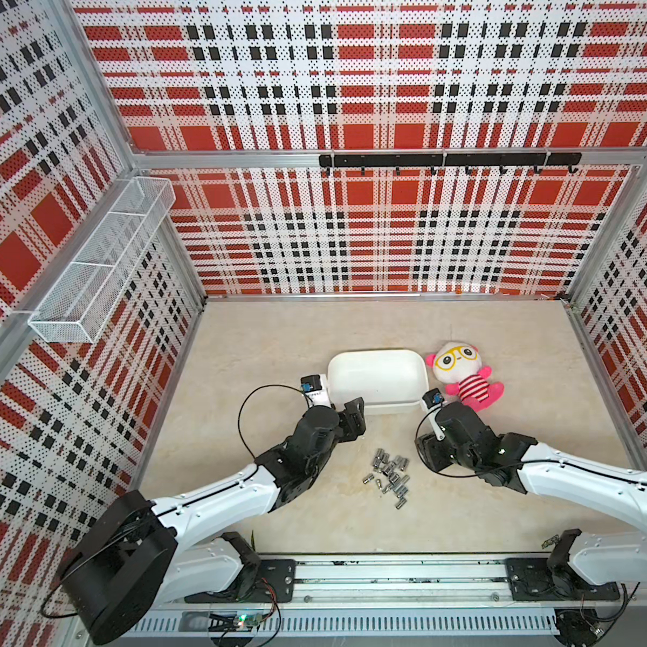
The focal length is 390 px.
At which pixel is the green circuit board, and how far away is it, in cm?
(243, 622), 70.0 cm
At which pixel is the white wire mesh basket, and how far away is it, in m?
(73, 308), 0.694 m
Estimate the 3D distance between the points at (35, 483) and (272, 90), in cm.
85.2
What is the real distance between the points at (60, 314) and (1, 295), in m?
0.083
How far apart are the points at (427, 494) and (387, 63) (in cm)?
89.3
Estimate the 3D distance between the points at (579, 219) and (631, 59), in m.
0.374
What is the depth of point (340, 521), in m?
0.828
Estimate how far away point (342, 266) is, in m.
1.222
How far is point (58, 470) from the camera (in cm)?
71.3
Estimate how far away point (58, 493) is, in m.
0.711
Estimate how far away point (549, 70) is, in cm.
79.5
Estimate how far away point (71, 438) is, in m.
0.745
